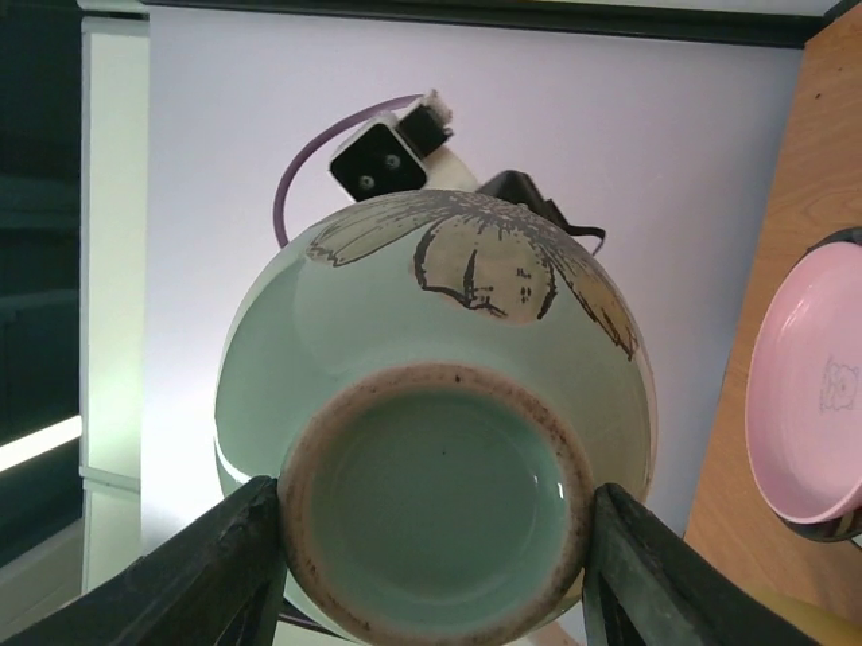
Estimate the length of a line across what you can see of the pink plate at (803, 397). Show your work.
Actual size ≈ 19.8 cm
Opposite edges: (804, 259), (804, 522)
Size in the image = 522 - 259 = 263 px
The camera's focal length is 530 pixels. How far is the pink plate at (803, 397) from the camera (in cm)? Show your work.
Depth = focal length * actual size / size in the image = 530 * 19.8 / 263 = 39.9 cm
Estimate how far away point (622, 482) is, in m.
0.095
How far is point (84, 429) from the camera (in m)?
1.166
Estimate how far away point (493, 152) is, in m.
0.761
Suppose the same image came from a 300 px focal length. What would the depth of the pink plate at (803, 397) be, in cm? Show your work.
Depth = focal length * actual size / size in the image = 300 * 19.8 / 263 = 22.6 cm
